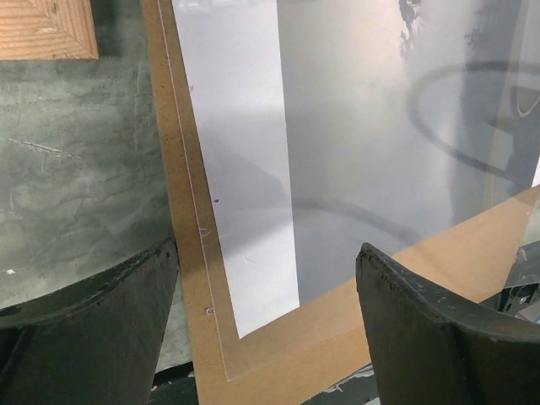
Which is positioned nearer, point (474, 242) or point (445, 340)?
point (445, 340)

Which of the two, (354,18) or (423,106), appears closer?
(354,18)

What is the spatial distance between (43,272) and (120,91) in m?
0.078

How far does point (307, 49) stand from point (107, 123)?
0.275 ft

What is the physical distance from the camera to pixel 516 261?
0.344m

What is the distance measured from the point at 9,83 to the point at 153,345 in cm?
9.5

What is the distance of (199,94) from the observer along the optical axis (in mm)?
138

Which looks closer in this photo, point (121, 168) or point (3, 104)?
point (3, 104)

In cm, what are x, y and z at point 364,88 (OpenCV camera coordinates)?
(4.5, -5.4, 17.2)

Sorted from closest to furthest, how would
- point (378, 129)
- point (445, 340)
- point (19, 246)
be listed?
point (445, 340)
point (19, 246)
point (378, 129)

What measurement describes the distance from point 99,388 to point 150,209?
0.265 feet

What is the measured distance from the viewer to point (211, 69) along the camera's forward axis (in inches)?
5.36

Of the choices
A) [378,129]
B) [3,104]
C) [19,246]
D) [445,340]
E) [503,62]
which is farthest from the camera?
[503,62]

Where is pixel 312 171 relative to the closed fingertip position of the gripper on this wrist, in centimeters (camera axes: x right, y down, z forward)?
(2.2, -3.3, 2.9)

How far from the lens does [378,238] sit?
0.225 m

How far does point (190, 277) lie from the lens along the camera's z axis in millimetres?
173

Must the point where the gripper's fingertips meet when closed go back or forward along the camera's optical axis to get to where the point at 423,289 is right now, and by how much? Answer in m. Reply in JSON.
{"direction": "back", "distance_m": 0.056}

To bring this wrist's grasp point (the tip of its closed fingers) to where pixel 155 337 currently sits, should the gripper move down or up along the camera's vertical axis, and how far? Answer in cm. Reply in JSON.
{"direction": "down", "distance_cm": 2.7}

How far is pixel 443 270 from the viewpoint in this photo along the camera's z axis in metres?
0.275

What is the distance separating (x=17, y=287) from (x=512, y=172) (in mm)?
314

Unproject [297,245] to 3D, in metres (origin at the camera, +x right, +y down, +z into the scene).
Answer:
(0.015, 0.023, 0.195)

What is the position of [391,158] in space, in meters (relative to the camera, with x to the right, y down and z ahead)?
(0.068, -0.025, 0.200)

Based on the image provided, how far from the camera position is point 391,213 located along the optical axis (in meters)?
0.220

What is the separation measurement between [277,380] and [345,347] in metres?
0.054

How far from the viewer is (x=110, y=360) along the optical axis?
91 millimetres

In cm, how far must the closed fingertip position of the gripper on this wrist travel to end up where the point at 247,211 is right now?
2.7

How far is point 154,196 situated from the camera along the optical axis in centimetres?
15.3
